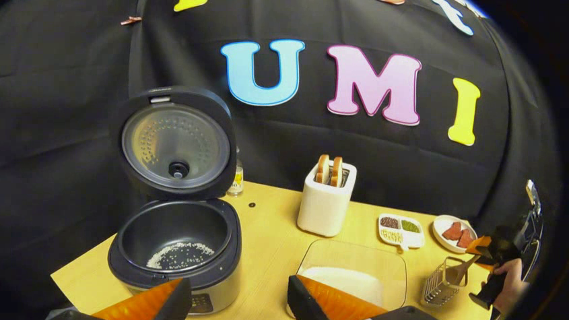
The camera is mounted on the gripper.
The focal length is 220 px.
The tray @ [358, 267] appears at a camera distance of 17 in.
For the toaster @ [324, 205] versus the rice cooker @ [176, 251], closer to the camera is the rice cooker.
The distance between the lens and the divided dish @ [399, 230] is 22 in.
Measured from the camera, the spot at pixel [381, 284] is 14 in away.
When the spot at pixel [380, 276] and the spot at pixel [56, 172] are compared by camera distance, the farther is the spot at pixel [56, 172].
